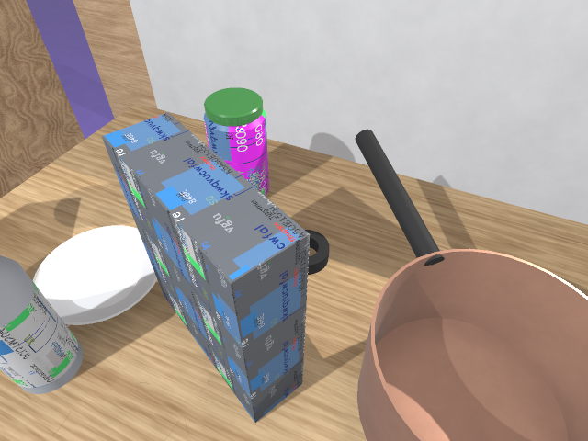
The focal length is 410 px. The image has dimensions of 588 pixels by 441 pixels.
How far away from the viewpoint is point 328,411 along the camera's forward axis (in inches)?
15.19

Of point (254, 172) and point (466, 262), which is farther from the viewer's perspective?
point (254, 172)

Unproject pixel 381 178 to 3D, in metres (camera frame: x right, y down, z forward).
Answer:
(0.092, -0.044, 0.428)

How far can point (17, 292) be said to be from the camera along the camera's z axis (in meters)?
0.320

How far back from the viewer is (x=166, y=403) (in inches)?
15.34

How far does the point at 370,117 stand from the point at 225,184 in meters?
0.445

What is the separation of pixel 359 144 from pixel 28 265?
1.419 feet

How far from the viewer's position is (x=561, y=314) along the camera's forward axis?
1.198 feet

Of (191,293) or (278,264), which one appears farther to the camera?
(191,293)

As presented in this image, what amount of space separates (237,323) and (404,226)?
8.39 inches

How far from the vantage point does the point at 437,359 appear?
16.46 inches

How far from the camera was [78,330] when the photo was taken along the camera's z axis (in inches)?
17.47

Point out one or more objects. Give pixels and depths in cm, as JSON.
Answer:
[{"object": "jar", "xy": [239, 133], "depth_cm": 49.3}, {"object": "box", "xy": [219, 257], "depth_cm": 23.3}, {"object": "plate", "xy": [96, 275], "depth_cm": 49.1}]

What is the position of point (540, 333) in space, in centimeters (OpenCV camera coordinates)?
(23.8, 11.0, 39.3)

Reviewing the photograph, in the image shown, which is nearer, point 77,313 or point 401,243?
point 77,313

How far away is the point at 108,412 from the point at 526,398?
0.399 meters

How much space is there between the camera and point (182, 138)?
31.7 centimetres

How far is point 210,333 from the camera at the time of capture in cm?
34.4
